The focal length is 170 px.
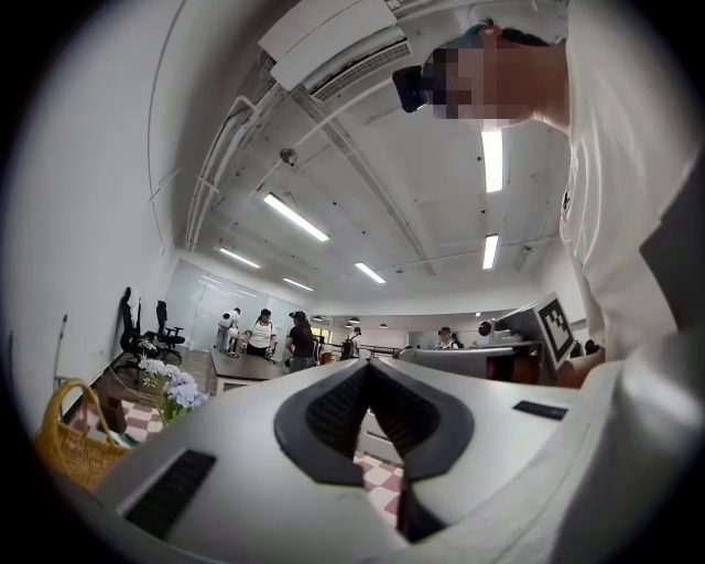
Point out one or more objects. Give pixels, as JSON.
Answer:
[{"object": "basket", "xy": [63, 441]}]

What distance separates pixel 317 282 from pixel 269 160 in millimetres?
4703

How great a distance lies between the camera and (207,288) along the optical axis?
3508mm

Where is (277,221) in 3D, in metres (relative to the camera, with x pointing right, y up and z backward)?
(-2.019, 1.299, -3.542)

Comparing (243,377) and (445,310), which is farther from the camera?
(445,310)

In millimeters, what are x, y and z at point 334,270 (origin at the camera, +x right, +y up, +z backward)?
(-1009, 244, -5722)

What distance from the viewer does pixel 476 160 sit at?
5.370 feet

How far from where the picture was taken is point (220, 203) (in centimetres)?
297.0

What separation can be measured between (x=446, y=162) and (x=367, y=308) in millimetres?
4406

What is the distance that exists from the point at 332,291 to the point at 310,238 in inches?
97.40

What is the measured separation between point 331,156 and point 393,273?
12.681 ft

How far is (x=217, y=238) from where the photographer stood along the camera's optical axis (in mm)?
3810

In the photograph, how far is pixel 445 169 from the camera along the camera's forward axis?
1.89 meters

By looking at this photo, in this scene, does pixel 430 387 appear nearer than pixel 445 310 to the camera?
Yes

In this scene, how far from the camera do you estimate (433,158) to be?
1.78 m

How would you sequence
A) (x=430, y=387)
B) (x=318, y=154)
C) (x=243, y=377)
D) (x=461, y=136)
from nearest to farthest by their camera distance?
(x=430, y=387) < (x=243, y=377) < (x=461, y=136) < (x=318, y=154)

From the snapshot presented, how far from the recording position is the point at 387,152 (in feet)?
6.02

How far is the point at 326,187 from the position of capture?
8.514 ft
